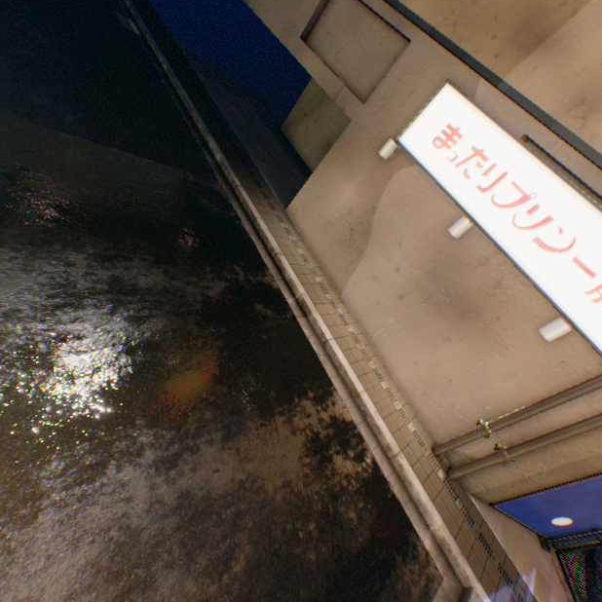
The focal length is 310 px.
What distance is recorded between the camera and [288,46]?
10216 millimetres

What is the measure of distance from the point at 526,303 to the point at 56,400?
25.6 feet

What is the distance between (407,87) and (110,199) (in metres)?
7.27

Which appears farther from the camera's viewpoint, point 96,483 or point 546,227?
point 546,227

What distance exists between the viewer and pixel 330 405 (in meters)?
6.29

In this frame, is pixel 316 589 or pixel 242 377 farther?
pixel 242 377

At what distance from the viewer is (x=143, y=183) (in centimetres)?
710

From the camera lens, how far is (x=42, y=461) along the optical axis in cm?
321

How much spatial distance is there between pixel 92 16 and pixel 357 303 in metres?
13.8

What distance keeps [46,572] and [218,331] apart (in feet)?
11.7

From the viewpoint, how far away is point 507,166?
6.14m

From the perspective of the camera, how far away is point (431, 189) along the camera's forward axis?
733 centimetres

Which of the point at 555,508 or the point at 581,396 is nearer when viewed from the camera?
the point at 581,396

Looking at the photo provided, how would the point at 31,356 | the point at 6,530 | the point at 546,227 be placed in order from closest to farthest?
the point at 6,530 < the point at 31,356 < the point at 546,227

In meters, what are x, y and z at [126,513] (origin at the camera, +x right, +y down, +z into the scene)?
(-1.88, 2.29, 3.34)

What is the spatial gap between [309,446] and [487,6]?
31.1 feet

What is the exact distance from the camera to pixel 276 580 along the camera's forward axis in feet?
12.5

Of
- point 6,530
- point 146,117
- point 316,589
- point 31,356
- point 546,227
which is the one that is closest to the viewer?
point 6,530

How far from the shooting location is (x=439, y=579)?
526cm

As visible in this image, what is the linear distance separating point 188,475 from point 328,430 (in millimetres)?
2742

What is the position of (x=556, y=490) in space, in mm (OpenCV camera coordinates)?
(5200, 3855, 6234)

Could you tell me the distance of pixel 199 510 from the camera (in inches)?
148

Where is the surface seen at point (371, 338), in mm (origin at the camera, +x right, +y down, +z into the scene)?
(1919, 1024, 8422)
